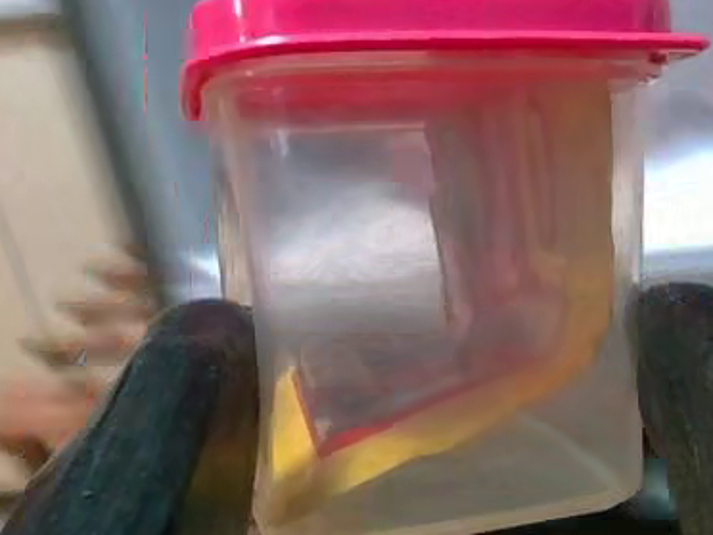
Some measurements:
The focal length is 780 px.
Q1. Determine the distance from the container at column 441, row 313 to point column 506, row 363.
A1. About 0.5 inches

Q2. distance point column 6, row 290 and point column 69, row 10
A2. About 30.3 inches

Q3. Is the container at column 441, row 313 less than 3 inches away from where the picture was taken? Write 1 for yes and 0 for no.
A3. 0

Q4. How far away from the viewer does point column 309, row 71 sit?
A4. About 3.5 inches

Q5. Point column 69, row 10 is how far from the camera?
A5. About 13.8 inches

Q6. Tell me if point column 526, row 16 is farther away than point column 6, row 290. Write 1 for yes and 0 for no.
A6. 0

